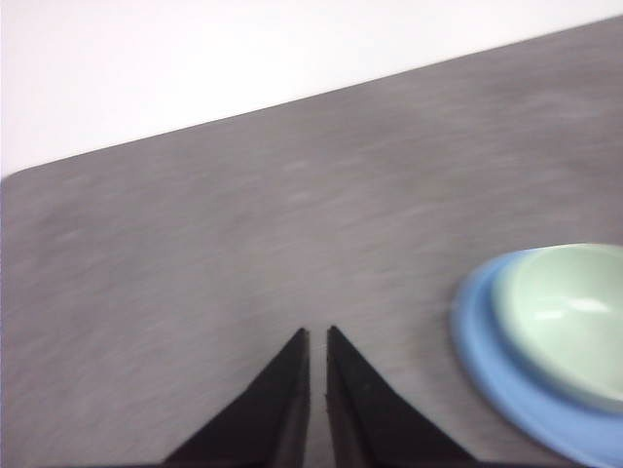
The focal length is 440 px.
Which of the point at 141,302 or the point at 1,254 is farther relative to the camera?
the point at 1,254

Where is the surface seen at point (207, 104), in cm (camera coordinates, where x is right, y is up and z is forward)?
(-18.0, 21.1, 71.8)

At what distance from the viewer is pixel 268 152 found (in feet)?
2.120

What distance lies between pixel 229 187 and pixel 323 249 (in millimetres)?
185

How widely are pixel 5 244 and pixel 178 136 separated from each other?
0.288m

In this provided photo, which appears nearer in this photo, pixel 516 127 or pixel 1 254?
pixel 1 254

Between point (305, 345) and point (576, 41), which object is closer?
point (305, 345)

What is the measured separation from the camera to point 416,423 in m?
0.076

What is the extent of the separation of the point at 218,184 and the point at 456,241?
1.050 ft

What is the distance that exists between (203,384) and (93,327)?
5.62 inches

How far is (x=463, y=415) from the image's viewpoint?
32.2 cm

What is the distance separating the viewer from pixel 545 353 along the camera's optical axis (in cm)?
31.0

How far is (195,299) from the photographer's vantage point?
445mm

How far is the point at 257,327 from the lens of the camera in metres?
0.409

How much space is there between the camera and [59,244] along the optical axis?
21.33 inches

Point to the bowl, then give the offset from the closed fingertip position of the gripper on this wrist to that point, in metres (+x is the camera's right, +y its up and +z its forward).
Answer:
(569,316), offset (0.205, -0.037, 0.242)

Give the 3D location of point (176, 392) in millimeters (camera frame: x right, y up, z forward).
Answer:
(-118, -131, 369)

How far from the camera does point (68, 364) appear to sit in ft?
1.327
